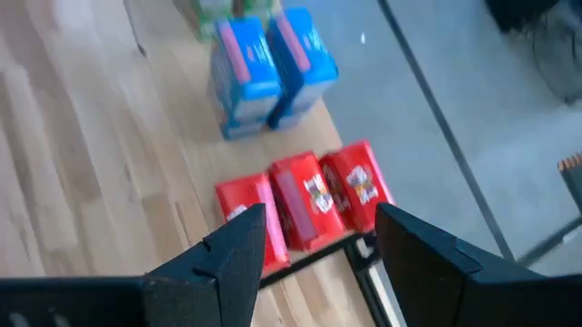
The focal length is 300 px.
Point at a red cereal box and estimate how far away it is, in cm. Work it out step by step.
Pixel: (312, 222)
Edges: (289, 157), (319, 247)
Apparent span = √((319 − 289)² + (247 − 157)²) = 95 px
Real span ≈ 7.4 cm
Depth = focal length × real span / apparent span = 300 × 7.4 / 95 = 23.4 cm
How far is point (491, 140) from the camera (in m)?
1.934
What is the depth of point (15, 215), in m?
0.390
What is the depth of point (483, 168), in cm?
185.0
